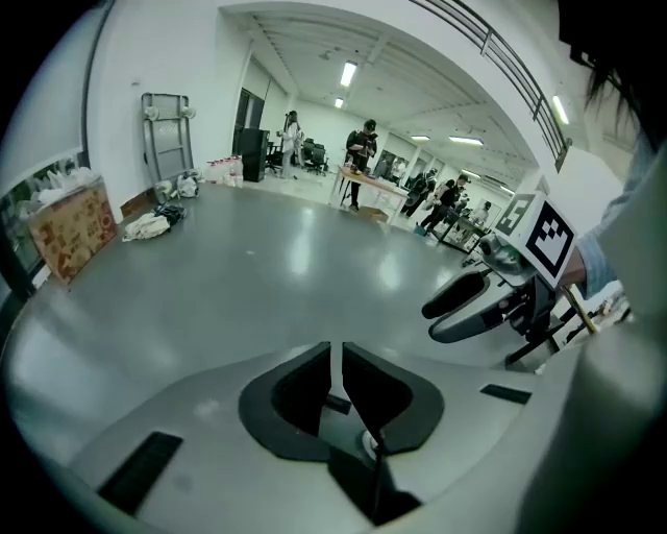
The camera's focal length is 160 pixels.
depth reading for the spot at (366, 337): 74 centimetres
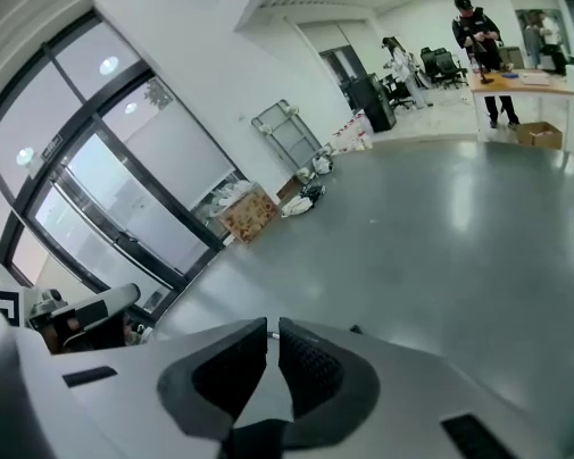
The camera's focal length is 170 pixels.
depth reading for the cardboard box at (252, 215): 202 centimetres
